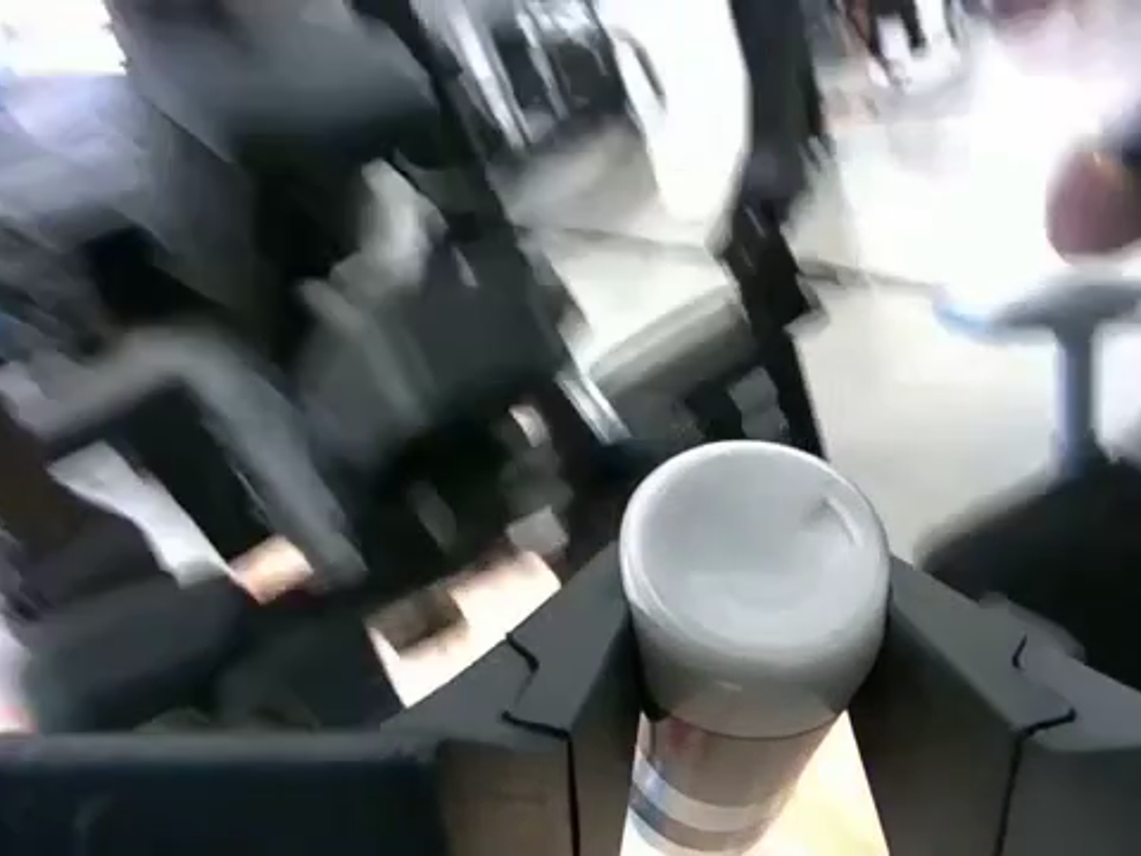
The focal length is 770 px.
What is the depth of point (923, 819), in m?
0.077
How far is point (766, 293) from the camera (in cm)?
72.3
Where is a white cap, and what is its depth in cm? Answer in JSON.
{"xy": [752, 543], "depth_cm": 8.7}
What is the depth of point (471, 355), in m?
0.176
